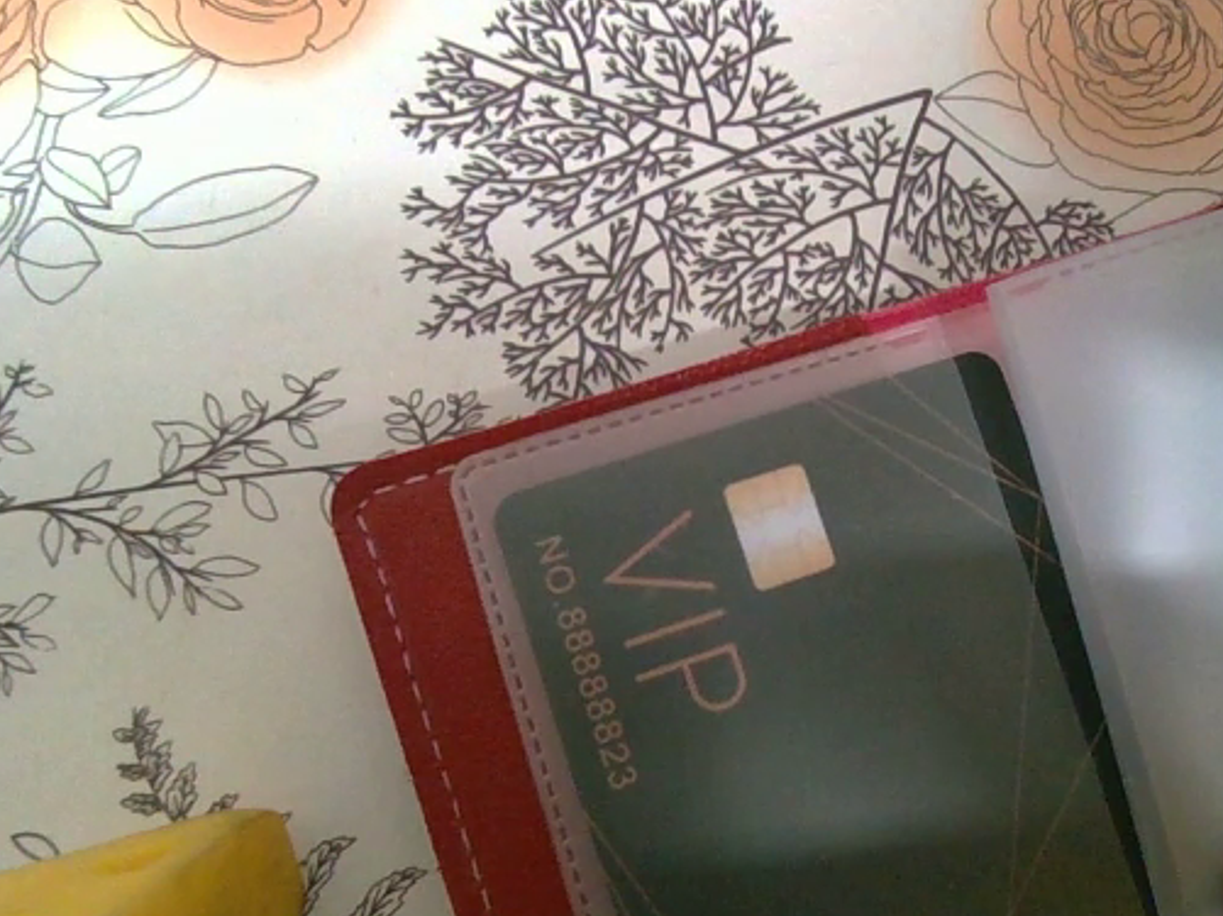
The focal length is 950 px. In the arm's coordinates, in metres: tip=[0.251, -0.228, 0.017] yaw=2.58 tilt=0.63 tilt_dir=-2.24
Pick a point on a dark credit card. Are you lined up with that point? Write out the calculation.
Dark credit card: at (811, 817)
Going straight down, the gripper lands at: (763, 848)
Gap right in the image ≈ 0.004 m
Gap up in the image ≈ 0.004 m
Image right, in the arm's axes = (cos(yaw), sin(yaw)) = (cos(2.58), sin(2.58)) = (-0.846, 0.533)
Image up, in the arm's axes = (-sin(yaw), cos(yaw)) = (-0.533, -0.846)
Move = gap right × image right + gap up × image up = 0.004 × (-0.846, 0.533) + 0.004 × (-0.533, -0.846) = (-0.006, -0.001) m
Target = tip + move = (0.251, -0.228) + (-0.006, -0.001) = (0.245, -0.229) m
Distance to move = √((-0.006)² + (-0.001)²) = 0.006 m
Lined up (within 0.02 m)? 0.006 < 0.02, so yes
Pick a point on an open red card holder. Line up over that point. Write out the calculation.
Open red card holder: at (433, 719)
Going straight down, the gripper lands at: (763, 848)
Gap right in the image ≈ -0.032 m
Gap up in the image ≈ 0.013 m
Image right, in the arm's axes = (cos(yaw), sin(yaw)) = (cos(2.58), sin(2.58)) = (-0.846, 0.533)
Image up, in the arm's axes = (-sin(yaw), cos(yaw)) = (-0.533, -0.846)
Move = gap right × image right + gap up × image up = -0.032 × (-0.846, 0.533) + 0.013 × (-0.533, -0.846) = (0.020, -0.028) m
Target = tip + move = (0.251, -0.228) + (0.020, -0.028) = (0.271, -0.256) m
Distance to move = √(0.020² + (-0.028)²) = 0.034 m
Lined up before the move (within 0.02 m)? 0.034 ≥ 0.02, so no
